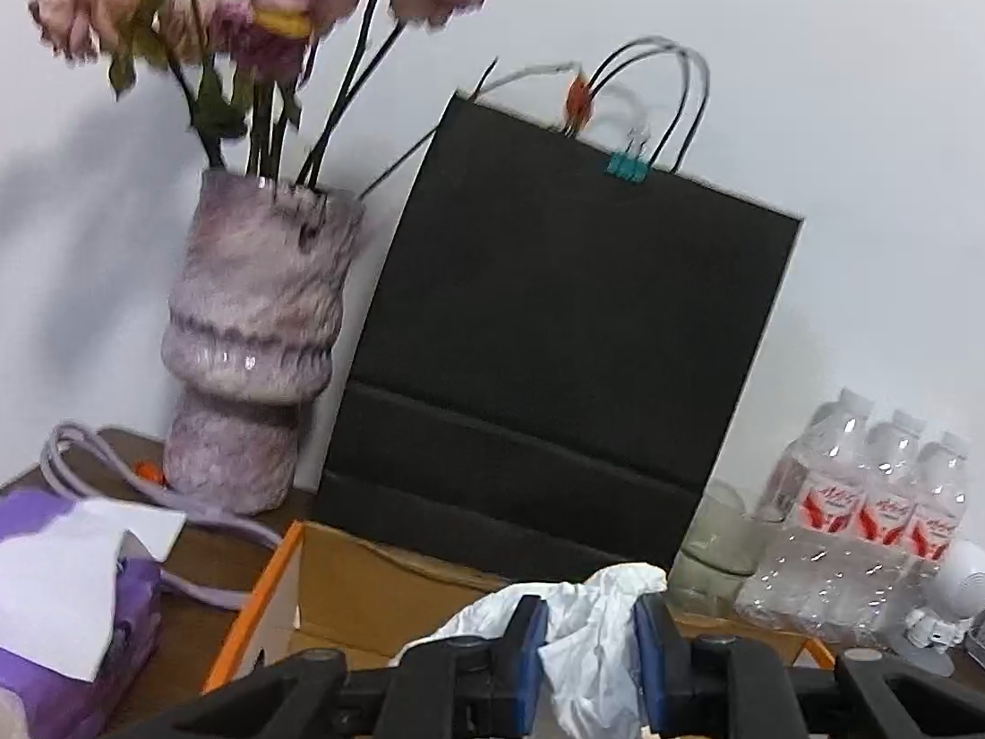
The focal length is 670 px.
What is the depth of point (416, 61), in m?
0.46
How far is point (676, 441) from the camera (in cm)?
45.0
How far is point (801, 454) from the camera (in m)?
0.57
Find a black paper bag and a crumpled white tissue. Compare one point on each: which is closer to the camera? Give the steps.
Black paper bag: at (561, 382), depth ≈ 43.8 cm
Crumpled white tissue: at (597, 687), depth ≈ 12.6 cm
Depths: 12.6 < 43.8
Closer to the camera: crumpled white tissue
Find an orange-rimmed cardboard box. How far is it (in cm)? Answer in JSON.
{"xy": [275, 597], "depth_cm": 28.4}
